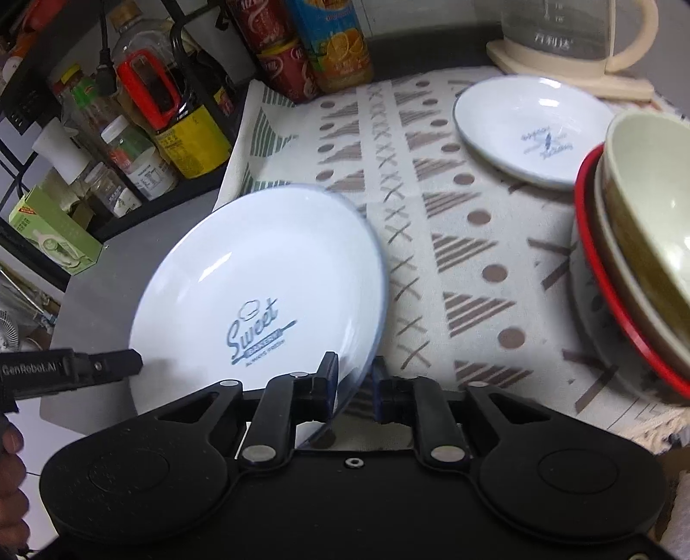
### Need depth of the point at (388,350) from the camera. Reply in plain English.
20.1 cm from the camera.

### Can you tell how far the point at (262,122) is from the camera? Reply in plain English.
Roughly 34.2 cm from the viewpoint.

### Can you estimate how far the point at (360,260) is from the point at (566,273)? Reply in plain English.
Estimated: 14.6 cm.

